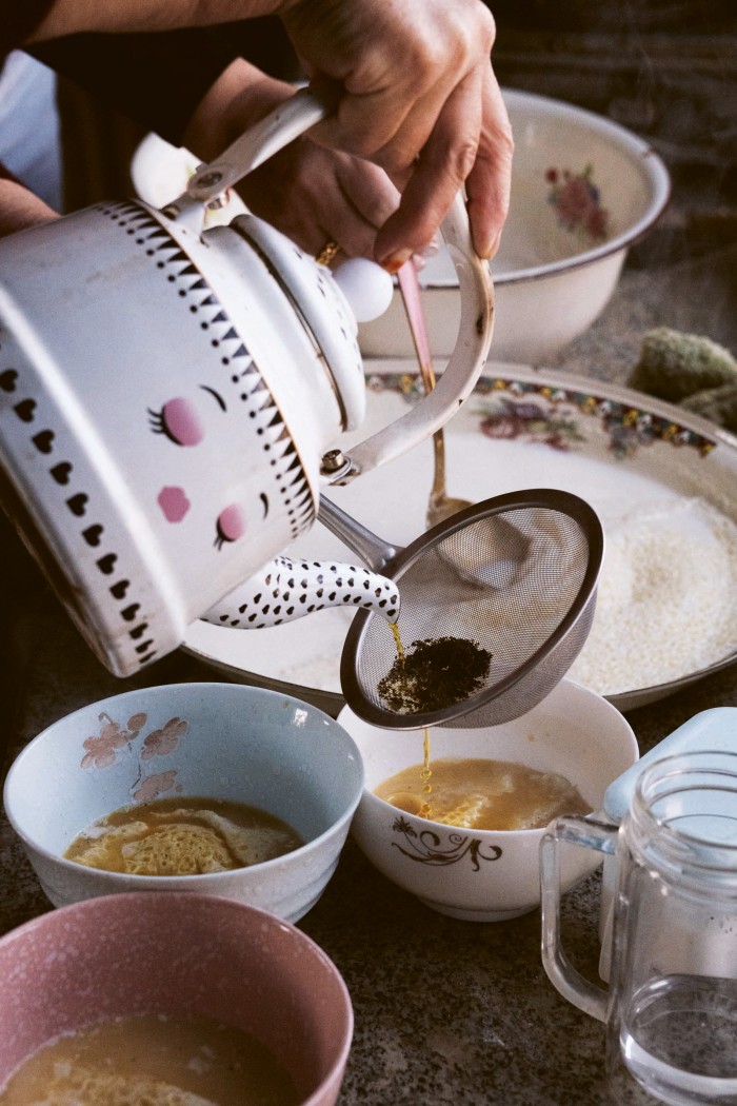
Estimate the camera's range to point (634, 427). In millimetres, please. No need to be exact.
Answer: Approximately 1045 millimeters.
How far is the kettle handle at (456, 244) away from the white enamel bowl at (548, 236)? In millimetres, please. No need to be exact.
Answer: 560 millimeters or so.
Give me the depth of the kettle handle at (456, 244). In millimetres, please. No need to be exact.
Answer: It's 715 millimeters away.
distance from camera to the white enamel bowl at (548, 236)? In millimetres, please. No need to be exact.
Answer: 1260 millimeters from the camera.
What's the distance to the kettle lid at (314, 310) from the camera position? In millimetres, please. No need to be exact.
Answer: 617 millimeters.
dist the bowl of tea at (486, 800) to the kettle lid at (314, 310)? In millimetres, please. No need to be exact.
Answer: About 240 millimeters, straight-line.
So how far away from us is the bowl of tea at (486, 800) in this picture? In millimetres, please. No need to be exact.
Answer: It's 765 millimeters away.
